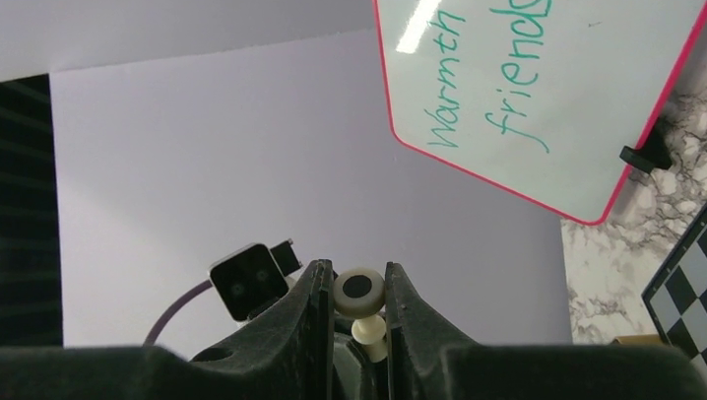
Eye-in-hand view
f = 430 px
point (222, 183) range from camera: 80 cm
point (176, 244) depth: 80 cm
d(point (222, 183), point (445, 325)): 76 cm
range to point (445, 325): 9 cm
Euclidean distance point (610, 204) to point (323, 174): 47 cm
nearest pick (point (610, 204), point (688, 75)): Point (688, 75)
